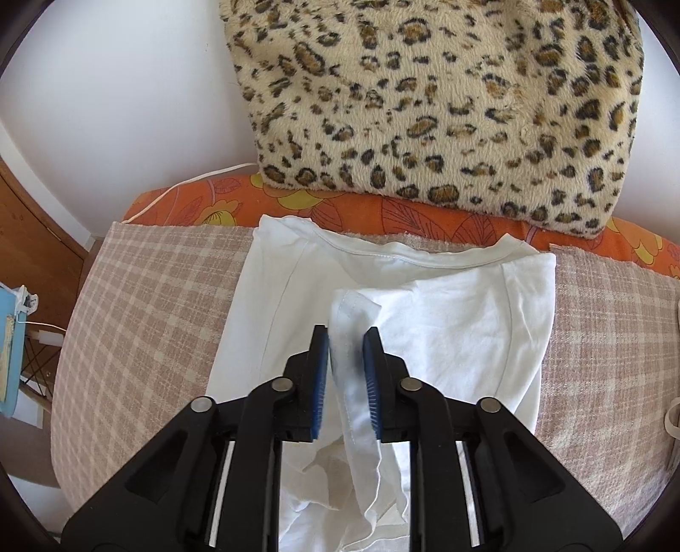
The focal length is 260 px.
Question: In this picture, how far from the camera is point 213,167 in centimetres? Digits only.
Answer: 34.0

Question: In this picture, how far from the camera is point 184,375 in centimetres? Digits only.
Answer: 17.8

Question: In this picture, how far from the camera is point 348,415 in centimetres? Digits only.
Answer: 10.2

